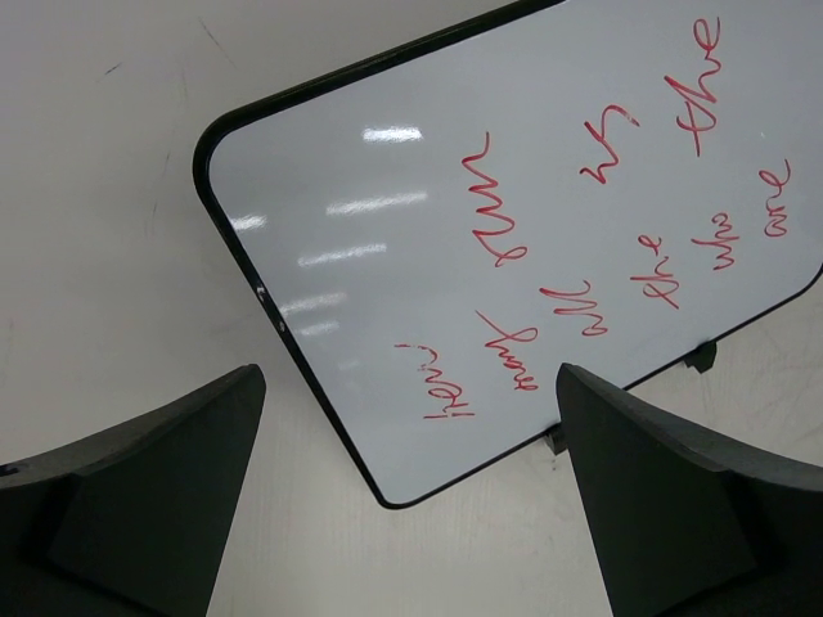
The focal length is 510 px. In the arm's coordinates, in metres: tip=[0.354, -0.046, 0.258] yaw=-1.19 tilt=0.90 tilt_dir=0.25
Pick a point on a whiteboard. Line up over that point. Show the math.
Whiteboard: at (444, 238)
Going straight down, the gripper lands at: (373, 349)
Offset right in the image ≈ 0.035 m
Offset up in the image ≈ 0.057 m
Image right, in the arm's axes = (cos(yaw), sin(yaw)) = (cos(-1.19), sin(-1.19)) = (0.372, -0.928)
Image up, in the arm's axes = (-sin(yaw), cos(yaw)) = (0.928, 0.372)
Move = offset right × image right + offset up × image up = 0.035 × (0.372, -0.928) + 0.057 × (0.928, 0.372) = (0.066, -0.011) m
Goal = tip + move = (0.354, -0.046) + (0.066, -0.011) = (0.420, -0.057) m
Distance to move = √(0.066² + (-0.011)²) = 0.067 m
Already lined up (within 0.02 m)? 0.067 ≥ 0.02, so no
